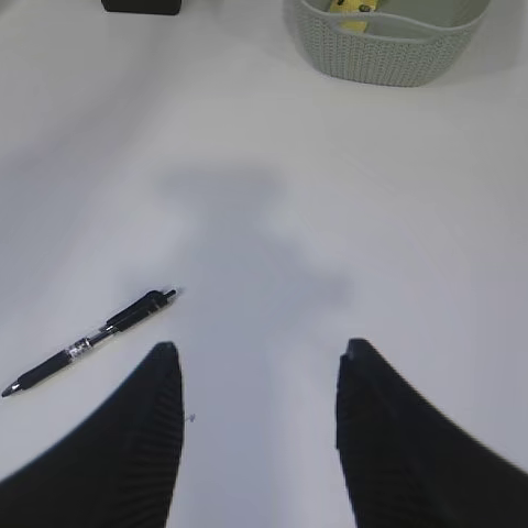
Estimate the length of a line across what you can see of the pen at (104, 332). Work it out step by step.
Real span ≈ 14.6 cm
Edge pixels: (7, 396), (171, 289)
Span in pixels = √((171 − 7)² + (396 − 289)²) = 196 px
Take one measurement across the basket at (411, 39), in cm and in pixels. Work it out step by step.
Real span ≈ 12.9 cm
Edge pixels: (303, 43), (468, 43)
Span in pixels = 468 − 303 = 165 px
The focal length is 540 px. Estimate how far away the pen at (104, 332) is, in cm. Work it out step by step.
Depth = focal length × real span ÷ span in pixels = 540 × 14.6 ÷ 196 = 40.2 cm
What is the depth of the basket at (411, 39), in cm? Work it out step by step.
Depth = focal length × real span ÷ span in pixels = 540 × 12.9 ÷ 165 = 42.2 cm
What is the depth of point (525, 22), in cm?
48.9
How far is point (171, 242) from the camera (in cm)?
44.6
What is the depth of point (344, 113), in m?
0.473
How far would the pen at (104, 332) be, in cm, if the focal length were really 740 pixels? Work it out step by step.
Depth = focal length × real span ÷ span in pixels = 740 × 14.6 ÷ 196 = 55.1 cm
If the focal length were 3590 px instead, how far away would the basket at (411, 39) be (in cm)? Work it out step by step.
Depth = focal length × real span ÷ span in pixels = 3590 × 12.9 ÷ 165 = 280.7 cm
